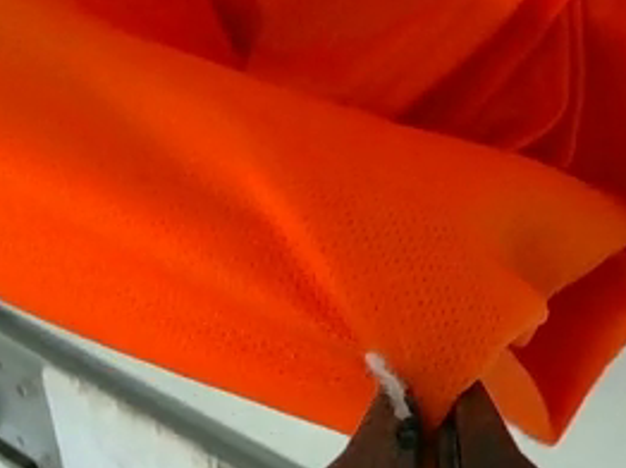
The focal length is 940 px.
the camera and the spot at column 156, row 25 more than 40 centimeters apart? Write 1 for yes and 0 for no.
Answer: 0
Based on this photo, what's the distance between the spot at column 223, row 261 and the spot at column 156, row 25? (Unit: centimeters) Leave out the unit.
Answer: 16
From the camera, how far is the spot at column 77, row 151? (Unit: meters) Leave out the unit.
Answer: 0.17
